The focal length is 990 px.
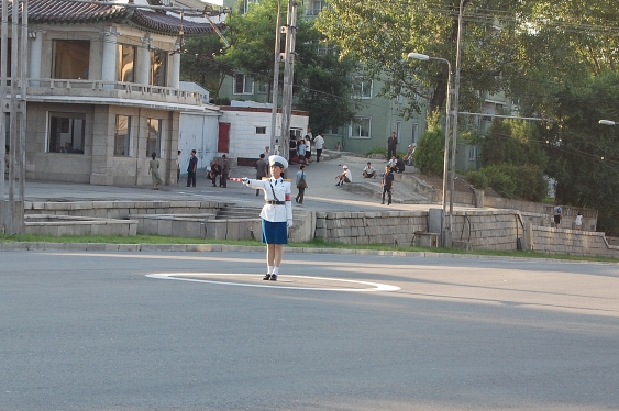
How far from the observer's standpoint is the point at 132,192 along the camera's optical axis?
131ft

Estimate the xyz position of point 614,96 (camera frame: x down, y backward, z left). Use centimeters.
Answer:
(-666, -6048, -1852)

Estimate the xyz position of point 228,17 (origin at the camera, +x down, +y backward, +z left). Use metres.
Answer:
(-13.10, -68.18, 5.65)

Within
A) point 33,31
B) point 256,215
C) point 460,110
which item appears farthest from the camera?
point 460,110

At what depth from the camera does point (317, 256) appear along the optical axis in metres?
25.7

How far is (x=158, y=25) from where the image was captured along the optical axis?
4718cm

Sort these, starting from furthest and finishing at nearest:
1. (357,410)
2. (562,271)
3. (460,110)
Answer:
(460,110), (562,271), (357,410)

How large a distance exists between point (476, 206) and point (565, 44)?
33.9ft

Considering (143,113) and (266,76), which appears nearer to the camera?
(143,113)

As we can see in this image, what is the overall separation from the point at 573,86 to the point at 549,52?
6.49m

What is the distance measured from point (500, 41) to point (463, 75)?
2.86 m

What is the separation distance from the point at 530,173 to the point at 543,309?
149ft

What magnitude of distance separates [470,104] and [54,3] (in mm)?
23481

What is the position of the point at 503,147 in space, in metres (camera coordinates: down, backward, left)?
(-3.43, -58.93, -11.49)

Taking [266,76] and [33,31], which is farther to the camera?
[266,76]

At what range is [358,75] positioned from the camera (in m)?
70.8

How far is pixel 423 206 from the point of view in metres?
48.9

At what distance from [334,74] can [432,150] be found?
14675 mm

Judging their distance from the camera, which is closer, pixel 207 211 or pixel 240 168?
pixel 207 211

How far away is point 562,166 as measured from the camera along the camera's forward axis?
201ft

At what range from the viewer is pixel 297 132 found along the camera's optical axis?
196 feet

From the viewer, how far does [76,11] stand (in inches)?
1781

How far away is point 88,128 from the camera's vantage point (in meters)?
45.6
